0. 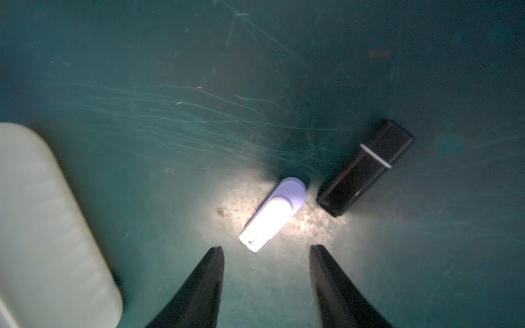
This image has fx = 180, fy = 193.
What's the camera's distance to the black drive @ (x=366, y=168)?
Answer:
The depth is 0.099 m.
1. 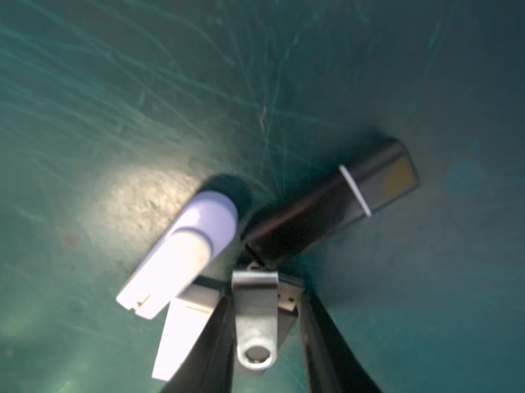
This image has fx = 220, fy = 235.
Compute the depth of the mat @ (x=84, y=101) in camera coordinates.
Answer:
It's 0.066 m away.
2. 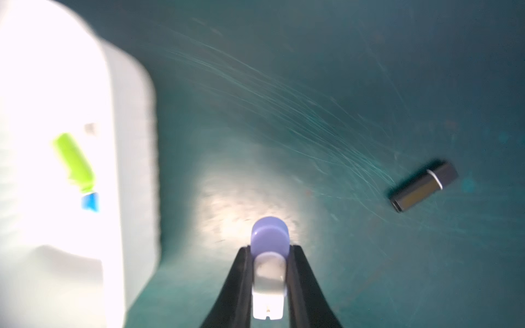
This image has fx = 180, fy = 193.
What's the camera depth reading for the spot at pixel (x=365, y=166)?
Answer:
Roughly 0.174 m from the viewpoint.
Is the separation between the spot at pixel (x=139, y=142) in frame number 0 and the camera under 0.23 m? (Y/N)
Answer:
Y
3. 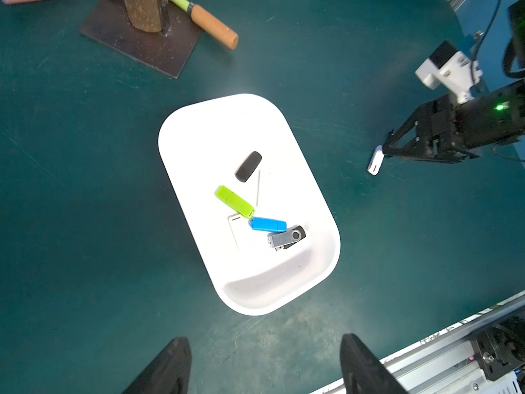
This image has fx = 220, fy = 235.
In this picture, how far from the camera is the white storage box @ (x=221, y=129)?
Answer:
Its depth is about 0.323 m.
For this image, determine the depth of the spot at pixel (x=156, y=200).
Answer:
The camera is 0.287 m from the spot at pixel (x=156, y=200).
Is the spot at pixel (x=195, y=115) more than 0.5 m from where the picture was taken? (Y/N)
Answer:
N
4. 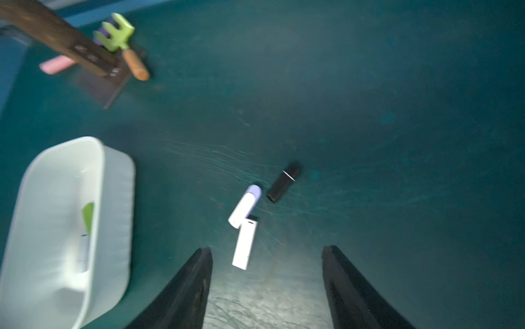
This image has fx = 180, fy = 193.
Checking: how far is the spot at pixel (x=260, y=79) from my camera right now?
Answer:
Looks like 0.318 m.
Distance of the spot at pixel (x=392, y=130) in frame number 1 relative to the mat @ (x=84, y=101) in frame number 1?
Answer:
About 0.096 m apart.
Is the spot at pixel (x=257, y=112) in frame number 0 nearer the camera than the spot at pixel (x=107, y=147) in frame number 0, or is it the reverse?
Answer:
The spot at pixel (x=257, y=112) in frame number 0, it seems.
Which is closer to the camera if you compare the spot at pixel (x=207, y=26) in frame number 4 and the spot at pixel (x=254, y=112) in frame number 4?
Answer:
That would be the spot at pixel (x=254, y=112) in frame number 4.
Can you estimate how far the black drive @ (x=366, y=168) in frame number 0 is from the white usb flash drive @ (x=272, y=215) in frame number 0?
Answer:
It's about 0.062 m.
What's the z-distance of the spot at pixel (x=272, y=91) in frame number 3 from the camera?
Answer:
I'd say 0.378 m.
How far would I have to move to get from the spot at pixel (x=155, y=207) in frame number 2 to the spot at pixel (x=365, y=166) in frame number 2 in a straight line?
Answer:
Close to 0.208 m.
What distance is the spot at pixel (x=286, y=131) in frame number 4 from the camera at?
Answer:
About 0.281 m from the camera.
